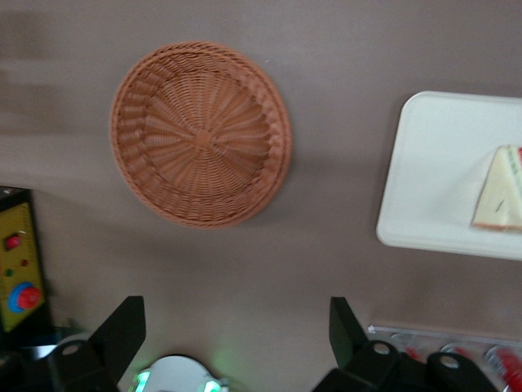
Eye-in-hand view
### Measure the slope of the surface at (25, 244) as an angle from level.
88°

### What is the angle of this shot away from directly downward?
19°

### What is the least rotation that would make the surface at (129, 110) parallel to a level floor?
58°

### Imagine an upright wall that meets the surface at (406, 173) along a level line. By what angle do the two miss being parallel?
89°

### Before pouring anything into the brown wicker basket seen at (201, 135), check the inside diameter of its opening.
27.5 centimetres

